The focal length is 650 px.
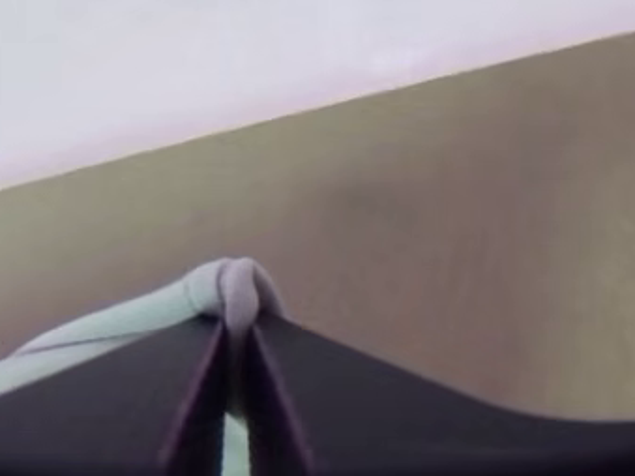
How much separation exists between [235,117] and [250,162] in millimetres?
30

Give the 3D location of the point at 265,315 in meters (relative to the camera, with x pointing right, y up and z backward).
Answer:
(-0.008, -0.012, -0.102)

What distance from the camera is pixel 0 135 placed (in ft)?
0.85

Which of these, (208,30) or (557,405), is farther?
(208,30)

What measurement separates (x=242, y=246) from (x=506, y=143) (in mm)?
92

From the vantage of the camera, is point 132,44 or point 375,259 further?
point 132,44

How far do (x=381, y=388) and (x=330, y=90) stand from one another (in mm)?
184

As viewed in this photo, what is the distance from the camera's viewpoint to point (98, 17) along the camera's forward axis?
214mm

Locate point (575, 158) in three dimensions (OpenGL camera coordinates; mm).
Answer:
(82, 23, -192)

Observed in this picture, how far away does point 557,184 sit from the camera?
190mm

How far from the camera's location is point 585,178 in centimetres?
18.8

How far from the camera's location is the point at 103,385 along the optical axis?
6.5 cm

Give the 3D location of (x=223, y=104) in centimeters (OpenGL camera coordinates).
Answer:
(-3.6, 5.2, -24.4)

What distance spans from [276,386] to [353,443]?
0.02 m

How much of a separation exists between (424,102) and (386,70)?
26 mm

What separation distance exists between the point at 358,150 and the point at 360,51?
0.152 feet

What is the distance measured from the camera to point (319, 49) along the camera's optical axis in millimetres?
239

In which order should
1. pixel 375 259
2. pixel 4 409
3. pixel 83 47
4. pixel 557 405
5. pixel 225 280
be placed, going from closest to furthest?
pixel 4 409 < pixel 225 280 < pixel 557 405 < pixel 375 259 < pixel 83 47

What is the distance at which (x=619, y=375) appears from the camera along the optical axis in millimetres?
162

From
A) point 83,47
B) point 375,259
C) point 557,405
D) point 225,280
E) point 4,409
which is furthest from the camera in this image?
point 83,47

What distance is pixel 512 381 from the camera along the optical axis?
6.68 inches

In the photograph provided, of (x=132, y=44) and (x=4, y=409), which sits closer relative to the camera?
(x=4, y=409)

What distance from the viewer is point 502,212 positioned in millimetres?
191
